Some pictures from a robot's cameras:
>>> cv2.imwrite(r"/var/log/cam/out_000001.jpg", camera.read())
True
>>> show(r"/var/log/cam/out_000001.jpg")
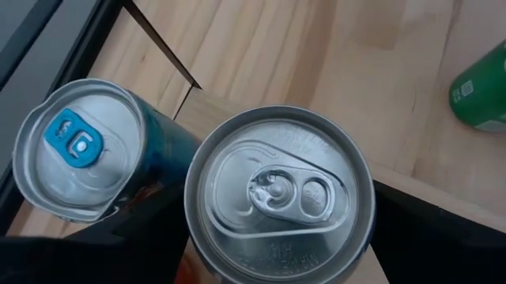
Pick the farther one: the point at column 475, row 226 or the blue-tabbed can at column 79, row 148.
The blue-tabbed can at column 79, row 148 is further.
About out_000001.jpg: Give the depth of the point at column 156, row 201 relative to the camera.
About 78 millimeters from the camera.
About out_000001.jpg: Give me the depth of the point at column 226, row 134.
It's about 87 millimeters away.
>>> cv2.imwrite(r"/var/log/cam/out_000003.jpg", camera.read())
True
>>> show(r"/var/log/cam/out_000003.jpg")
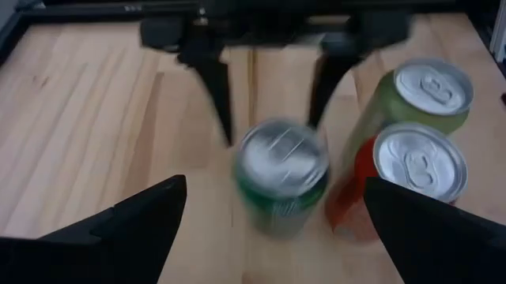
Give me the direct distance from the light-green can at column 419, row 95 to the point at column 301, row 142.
Close to 100 millimeters.
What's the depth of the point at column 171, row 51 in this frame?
I'd say 182 millimeters.
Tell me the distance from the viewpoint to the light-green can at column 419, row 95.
I'd say 184 millimeters.
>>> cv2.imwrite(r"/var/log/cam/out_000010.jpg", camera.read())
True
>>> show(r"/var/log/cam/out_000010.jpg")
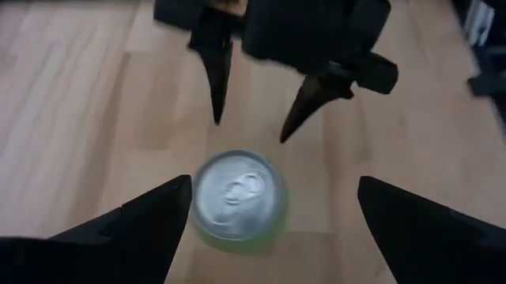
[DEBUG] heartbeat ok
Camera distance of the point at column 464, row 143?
280 millimeters or so.
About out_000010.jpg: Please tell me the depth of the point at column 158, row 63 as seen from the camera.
Depth: 358 millimeters.
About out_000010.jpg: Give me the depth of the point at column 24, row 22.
Looks like 414 millimeters.
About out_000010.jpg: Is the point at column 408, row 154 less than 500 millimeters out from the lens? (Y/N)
Y
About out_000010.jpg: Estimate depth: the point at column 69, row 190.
Roughly 287 millimeters from the viewpoint.
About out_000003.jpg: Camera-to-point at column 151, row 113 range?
About 336 millimeters.
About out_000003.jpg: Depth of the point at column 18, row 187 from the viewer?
Roughly 293 millimeters.
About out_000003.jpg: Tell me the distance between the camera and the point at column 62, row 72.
Depth: 381 millimeters.
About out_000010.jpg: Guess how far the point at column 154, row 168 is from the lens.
It's roughly 293 millimeters from the lens.
